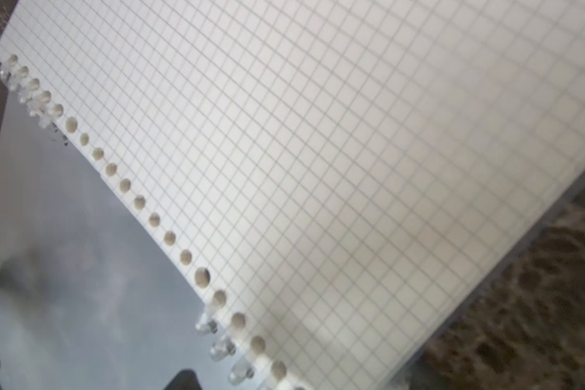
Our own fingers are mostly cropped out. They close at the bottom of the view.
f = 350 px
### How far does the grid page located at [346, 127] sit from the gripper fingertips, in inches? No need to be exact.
3 inches

